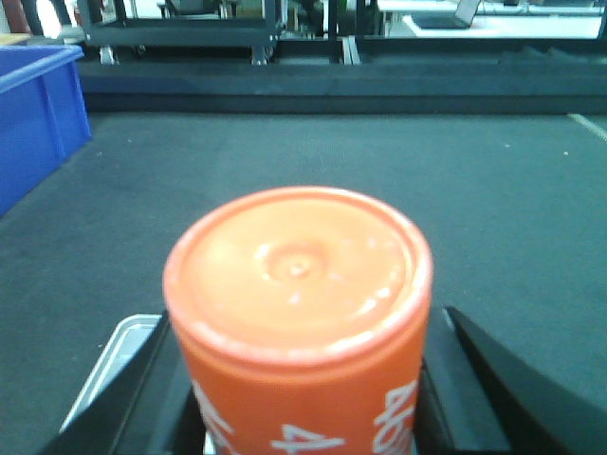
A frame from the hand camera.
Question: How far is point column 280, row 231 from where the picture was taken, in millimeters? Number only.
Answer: 85

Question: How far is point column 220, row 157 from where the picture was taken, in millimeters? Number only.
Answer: 827

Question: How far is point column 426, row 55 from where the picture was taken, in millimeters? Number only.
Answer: 1441

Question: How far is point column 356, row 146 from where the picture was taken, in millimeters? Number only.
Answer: 862

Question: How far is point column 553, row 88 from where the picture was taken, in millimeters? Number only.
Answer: 962

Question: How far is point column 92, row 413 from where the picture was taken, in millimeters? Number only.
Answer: 73

